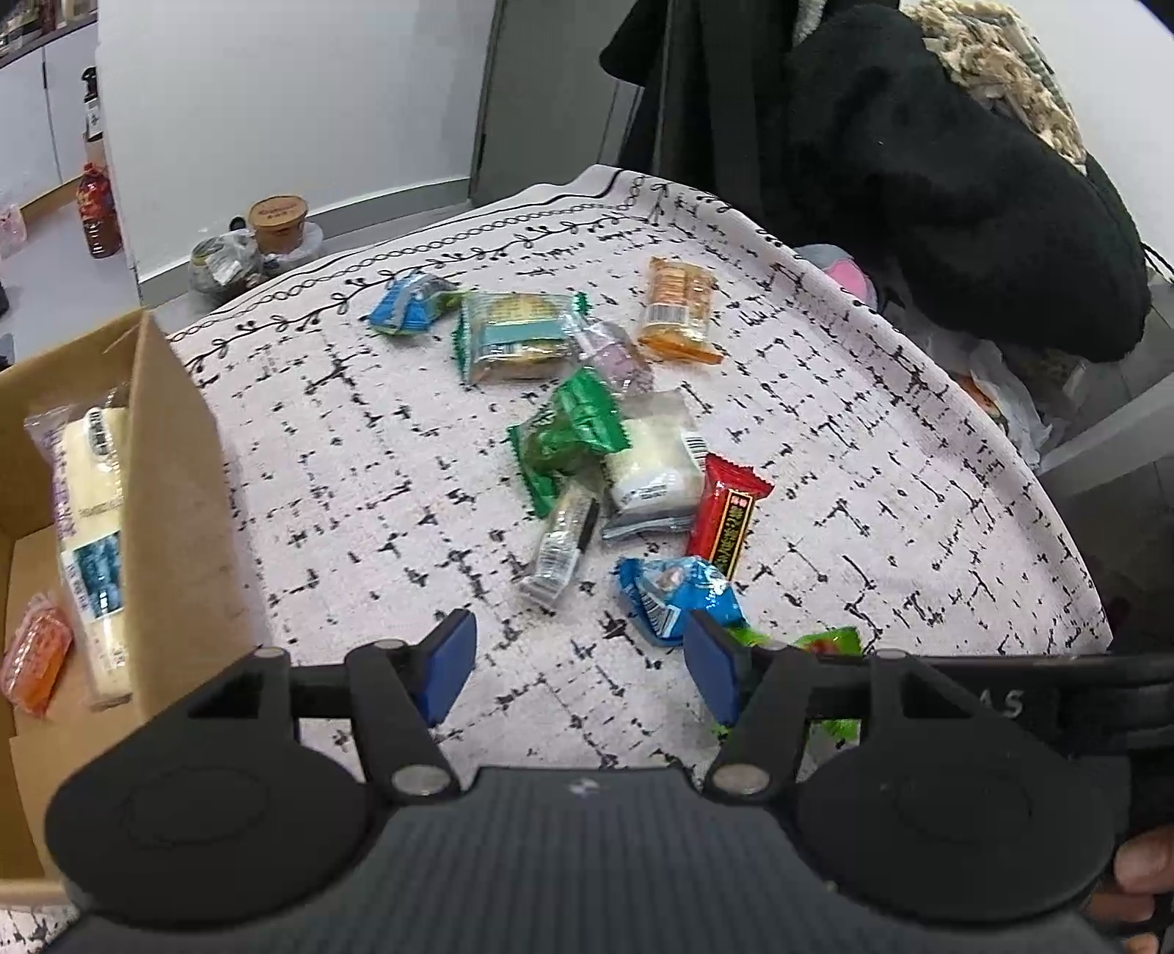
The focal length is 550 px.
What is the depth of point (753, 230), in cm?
36.0
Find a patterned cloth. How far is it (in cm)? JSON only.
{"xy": [381, 498], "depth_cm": 24.0}
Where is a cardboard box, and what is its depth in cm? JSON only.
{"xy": [189, 624], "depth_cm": 12.5}
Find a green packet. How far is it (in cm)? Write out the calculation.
Location: (577, 425)
Edges: (522, 475), (614, 399)
Size in the image = sqrt((614 - 522)^2 + (475 - 399)^2) = 119 px
Actual size ≈ 5.4 cm
Depth = focal length * actual size / size in the image = 550 * 5.4 / 119 = 25.0 cm
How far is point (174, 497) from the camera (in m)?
0.143
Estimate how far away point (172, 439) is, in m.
0.154
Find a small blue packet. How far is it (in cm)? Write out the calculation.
Location: (662, 591)
Edges: (632, 608), (726, 578)
Size in the image = sqrt((726 - 632)^2 + (608 - 578)^2) = 99 px
Actual size ≈ 4.0 cm
Depth = focal length * actual size / size in the image = 550 * 4.0 / 99 = 22.2 cm
